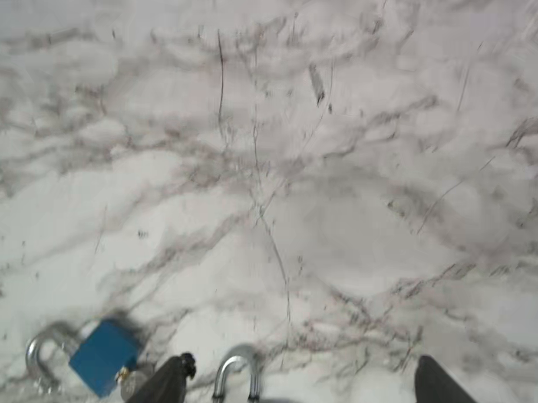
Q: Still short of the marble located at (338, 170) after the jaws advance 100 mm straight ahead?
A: Yes
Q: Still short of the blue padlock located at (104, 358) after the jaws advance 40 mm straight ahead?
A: Yes
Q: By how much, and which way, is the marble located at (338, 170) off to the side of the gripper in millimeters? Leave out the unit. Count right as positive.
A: 33
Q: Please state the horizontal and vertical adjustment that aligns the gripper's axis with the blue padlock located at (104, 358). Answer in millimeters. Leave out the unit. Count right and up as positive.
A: -137, -91
